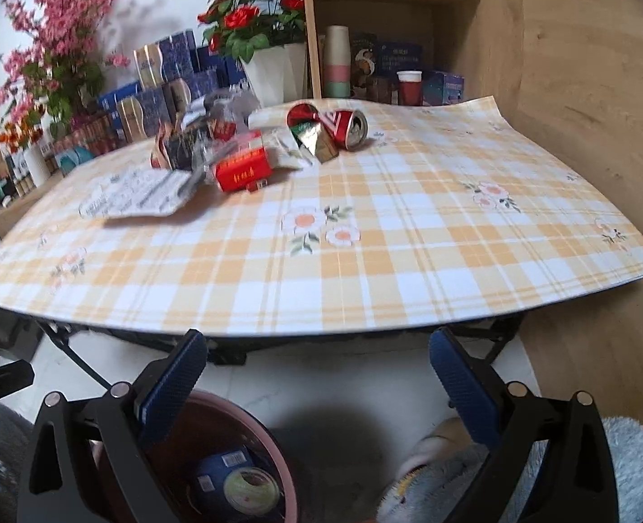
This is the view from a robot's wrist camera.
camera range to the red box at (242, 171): 10 inches
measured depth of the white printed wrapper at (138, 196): 10 inches
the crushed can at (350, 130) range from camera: 12 inches
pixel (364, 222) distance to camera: 9 inches
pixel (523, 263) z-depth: 7 inches
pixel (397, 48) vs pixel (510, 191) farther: pixel (397, 48)
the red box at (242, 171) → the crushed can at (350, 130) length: 6 inches
